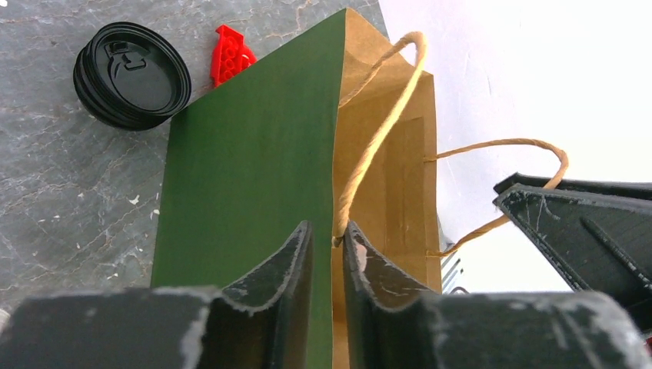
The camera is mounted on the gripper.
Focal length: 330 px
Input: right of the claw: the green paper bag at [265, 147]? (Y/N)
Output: N
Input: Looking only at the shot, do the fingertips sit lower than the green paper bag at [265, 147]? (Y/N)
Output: Y.
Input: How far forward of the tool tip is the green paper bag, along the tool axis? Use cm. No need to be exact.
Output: About 8 cm, forward only.
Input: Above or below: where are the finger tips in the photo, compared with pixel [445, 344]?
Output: In the photo, the finger tips are above pixel [445, 344].
